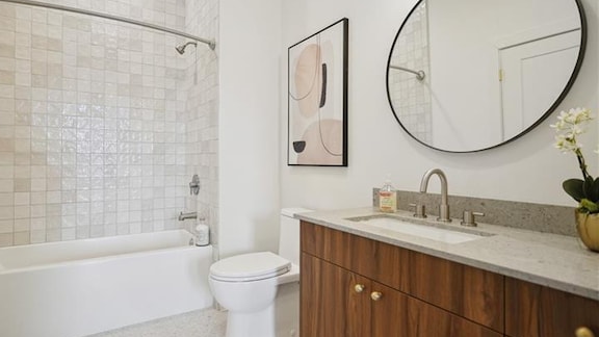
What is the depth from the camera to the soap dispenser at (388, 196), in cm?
148.3
